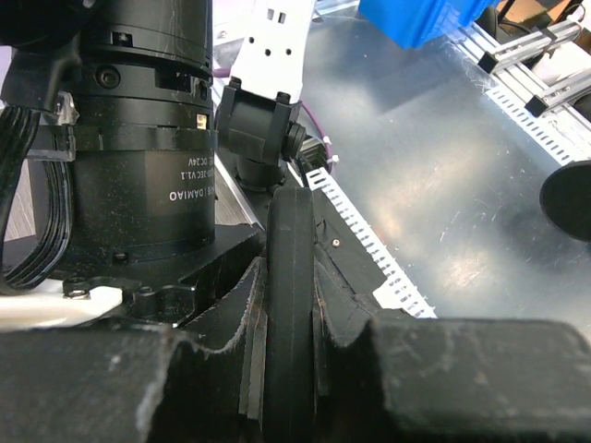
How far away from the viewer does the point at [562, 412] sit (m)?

0.029 meters.

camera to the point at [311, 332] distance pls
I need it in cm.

8.9 centimeters.

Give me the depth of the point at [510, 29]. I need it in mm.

1837 millimeters.

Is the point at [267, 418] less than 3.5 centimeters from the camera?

No.

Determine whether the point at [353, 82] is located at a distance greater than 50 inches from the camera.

No.

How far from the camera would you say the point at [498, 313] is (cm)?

42.7 centimeters.

